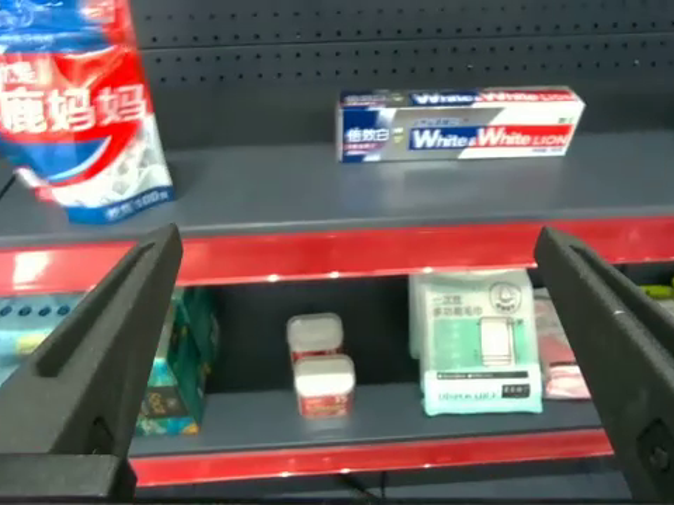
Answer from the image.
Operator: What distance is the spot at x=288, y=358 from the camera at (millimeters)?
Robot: 762 mm
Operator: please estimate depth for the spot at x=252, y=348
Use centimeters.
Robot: 77.2 cm
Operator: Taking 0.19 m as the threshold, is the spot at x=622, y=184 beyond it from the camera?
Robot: Yes
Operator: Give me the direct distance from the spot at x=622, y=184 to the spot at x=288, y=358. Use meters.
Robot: 0.534 m
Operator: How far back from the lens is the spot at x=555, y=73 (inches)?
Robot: 24.6 in
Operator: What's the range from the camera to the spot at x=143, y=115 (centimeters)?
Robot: 34.6 cm
